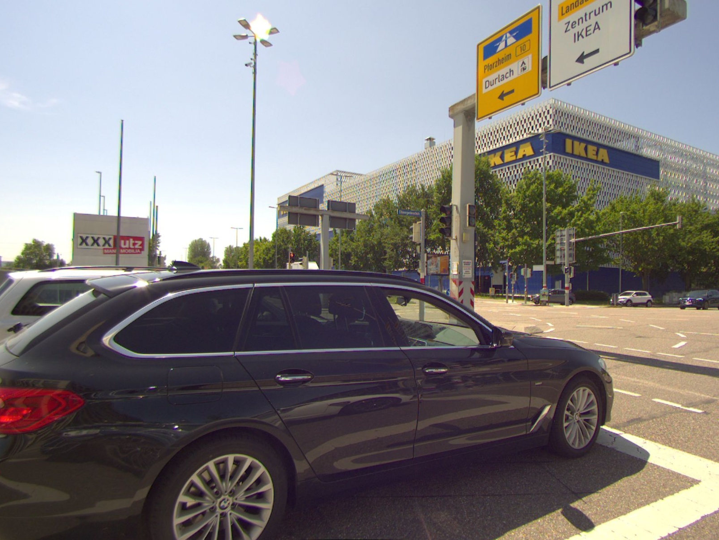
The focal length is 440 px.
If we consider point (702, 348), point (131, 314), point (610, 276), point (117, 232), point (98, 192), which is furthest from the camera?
point (610, 276)

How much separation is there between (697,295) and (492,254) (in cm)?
2196

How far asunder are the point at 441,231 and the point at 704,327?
9.41 m

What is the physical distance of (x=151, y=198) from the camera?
4392cm

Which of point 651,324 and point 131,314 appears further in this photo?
point 651,324

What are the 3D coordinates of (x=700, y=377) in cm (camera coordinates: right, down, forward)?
(506, 153, 661)

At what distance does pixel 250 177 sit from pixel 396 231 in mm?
50903

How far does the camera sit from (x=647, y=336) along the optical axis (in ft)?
37.2

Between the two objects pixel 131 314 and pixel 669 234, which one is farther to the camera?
pixel 669 234

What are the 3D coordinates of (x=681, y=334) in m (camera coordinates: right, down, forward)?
(8.70, 1.66, 12.03)

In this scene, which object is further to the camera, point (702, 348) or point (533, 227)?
point (533, 227)

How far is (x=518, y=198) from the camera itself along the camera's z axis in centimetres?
5169

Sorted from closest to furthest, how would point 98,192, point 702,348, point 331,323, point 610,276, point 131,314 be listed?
point 131,314 → point 331,323 → point 702,348 → point 98,192 → point 610,276

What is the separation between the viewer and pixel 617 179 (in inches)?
3047

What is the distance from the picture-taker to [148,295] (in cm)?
223

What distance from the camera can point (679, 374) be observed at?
6.79 metres

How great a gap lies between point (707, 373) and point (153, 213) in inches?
2145

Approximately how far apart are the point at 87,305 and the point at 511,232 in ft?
177

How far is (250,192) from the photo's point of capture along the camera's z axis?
23198 millimetres

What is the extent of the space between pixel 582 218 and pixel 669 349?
1736 inches

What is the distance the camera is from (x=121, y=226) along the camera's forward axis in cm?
3328

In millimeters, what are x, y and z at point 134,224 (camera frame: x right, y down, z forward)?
(-17243, -3330, 33677)

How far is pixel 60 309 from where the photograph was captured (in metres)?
2.22
